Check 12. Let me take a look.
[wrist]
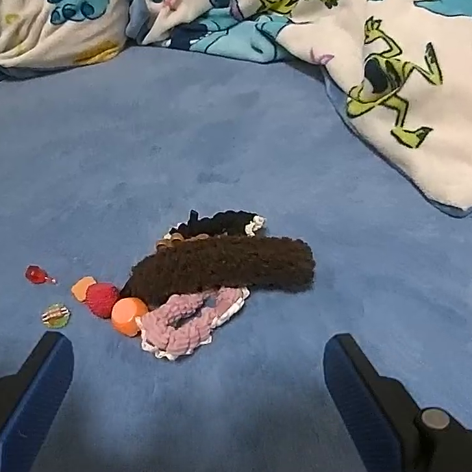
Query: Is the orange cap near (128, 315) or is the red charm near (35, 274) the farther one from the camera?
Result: the red charm
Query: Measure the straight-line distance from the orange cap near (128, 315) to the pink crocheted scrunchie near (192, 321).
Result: 43 mm
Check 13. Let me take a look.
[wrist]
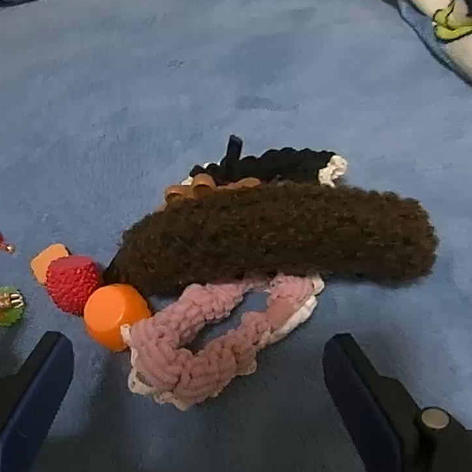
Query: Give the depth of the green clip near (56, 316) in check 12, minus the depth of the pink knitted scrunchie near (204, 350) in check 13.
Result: 144 mm
